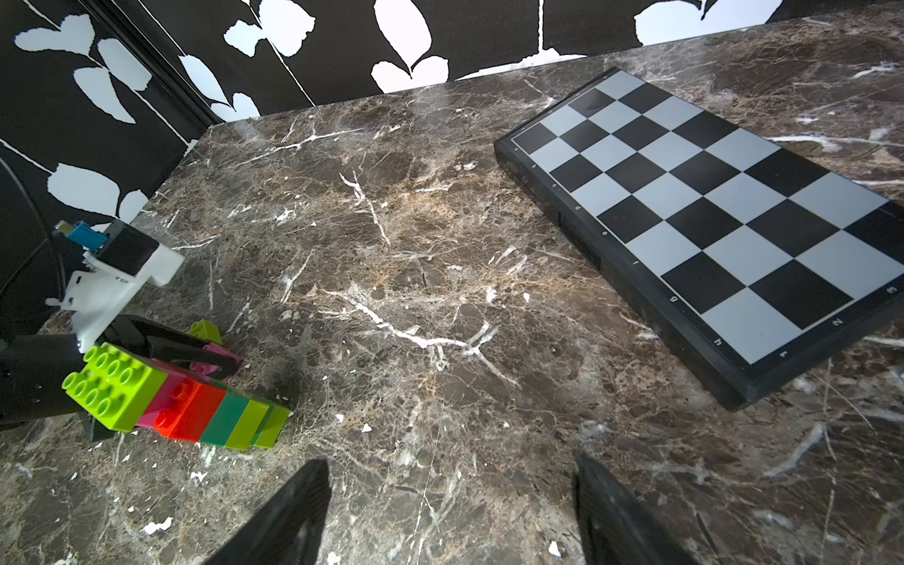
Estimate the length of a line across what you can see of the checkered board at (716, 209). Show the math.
Actual size ~ 15.0 cm
Edge pixels: (624, 295), (783, 148)
Size in pixels = sqrt((783 - 624)**2 + (295 - 148)**2) = 217 px
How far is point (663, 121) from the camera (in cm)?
27.2
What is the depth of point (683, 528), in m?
0.17
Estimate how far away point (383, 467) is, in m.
0.24
